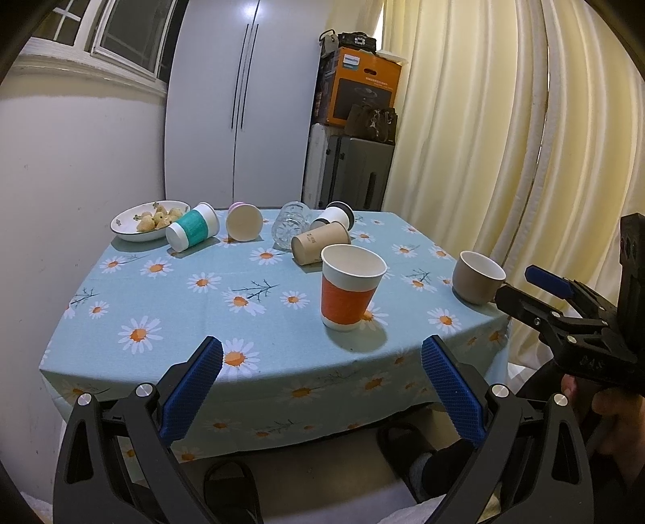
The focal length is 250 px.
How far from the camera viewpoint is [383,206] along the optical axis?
4.727 feet

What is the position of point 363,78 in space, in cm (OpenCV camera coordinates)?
(24.5, -116.9, 118.2)

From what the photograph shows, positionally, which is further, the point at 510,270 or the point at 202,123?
the point at 202,123

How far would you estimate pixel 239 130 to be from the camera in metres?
1.401

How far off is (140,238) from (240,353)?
344mm

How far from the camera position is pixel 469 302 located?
0.397m

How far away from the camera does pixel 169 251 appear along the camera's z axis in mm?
412

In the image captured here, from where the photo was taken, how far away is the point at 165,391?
0.064m

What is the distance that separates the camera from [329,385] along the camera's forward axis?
0.280 metres

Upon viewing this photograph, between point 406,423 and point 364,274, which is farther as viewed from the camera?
point 406,423

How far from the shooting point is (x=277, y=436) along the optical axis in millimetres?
331

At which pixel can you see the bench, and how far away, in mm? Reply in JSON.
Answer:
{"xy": [173, 298], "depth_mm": 309}

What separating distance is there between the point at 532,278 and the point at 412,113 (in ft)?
4.351

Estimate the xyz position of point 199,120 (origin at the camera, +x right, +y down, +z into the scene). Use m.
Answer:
(-0.808, -0.972, 1.264)

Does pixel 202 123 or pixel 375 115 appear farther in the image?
pixel 202 123

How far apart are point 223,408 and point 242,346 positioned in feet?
0.274

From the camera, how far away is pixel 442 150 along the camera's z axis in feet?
3.496

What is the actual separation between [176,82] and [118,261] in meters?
1.493
